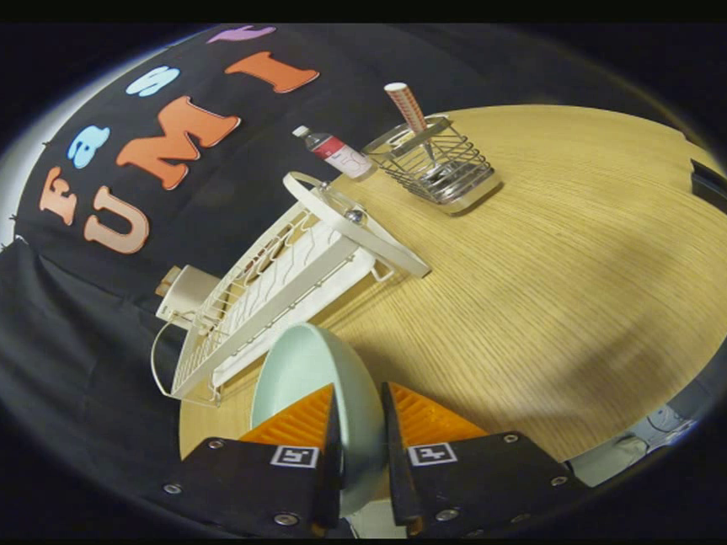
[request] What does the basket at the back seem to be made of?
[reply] It seems to be made of metal wire.
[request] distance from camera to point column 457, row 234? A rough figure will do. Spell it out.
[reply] two hundred nine millimetres
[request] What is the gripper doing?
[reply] It seems to be holding a pale green bowl or dish near the rack.
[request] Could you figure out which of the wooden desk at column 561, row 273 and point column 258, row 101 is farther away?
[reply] point column 258, row 101
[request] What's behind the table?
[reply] There is a black cloth backdrop with colourful letters on it.
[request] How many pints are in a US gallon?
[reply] 8 pints
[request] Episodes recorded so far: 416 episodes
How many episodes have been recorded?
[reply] 416 episodes have been recorded so far.
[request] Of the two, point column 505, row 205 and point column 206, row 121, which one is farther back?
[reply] point column 206, row 121
